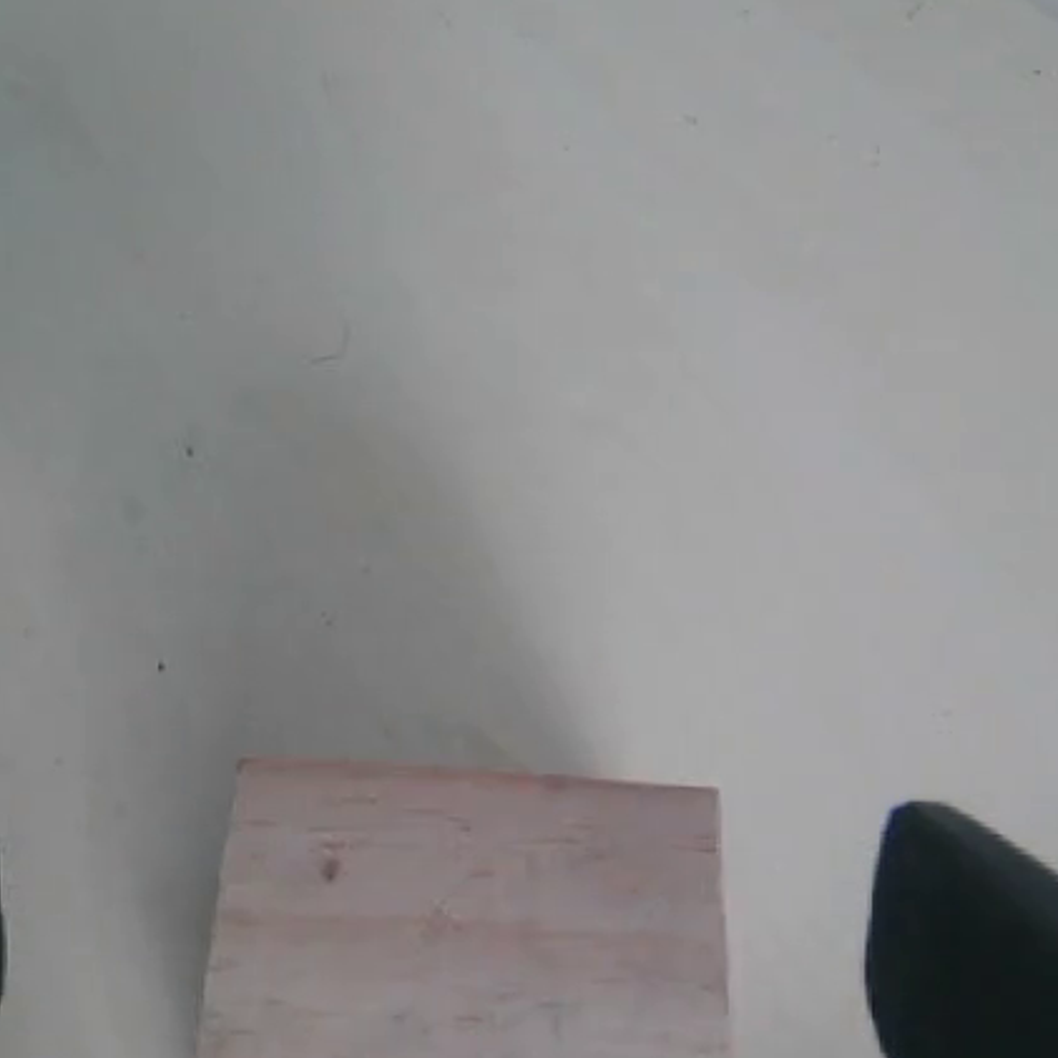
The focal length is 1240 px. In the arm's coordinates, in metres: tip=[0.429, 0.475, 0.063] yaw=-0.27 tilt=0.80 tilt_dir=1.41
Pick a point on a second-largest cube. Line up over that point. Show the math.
Second-largest cube: at (463, 973)
Going straight down, the gripper lands at: (448, 914)
Gap right in the picture ≈ 0.002 m
Gap up in the picture ≈ -0.007 m
Picture right, in the arm's axes = (cos(yaw), sin(yaw)) = (cos(-0.27), sin(-0.27)) = (0.964, -0.267)
Picture up, in the arm's axes = (-sin(yaw), cos(yaw)) = (0.267, 0.964)
Move = gap right · picture right + gap up · picture up = 0.002 · (0.964, -0.267) + (-0.007) · (0.267, 0.964) = (0.000, -0.007) m
Target = tip + move = (0.429, 0.475) + (0.000, -0.007) = (0.429, 0.468) m
Distance to move = √(0.000² + (-0.007)²) = 0.007 m
Lined up before moving (within 0.02 m)? 0.007 < 0.02, so yes
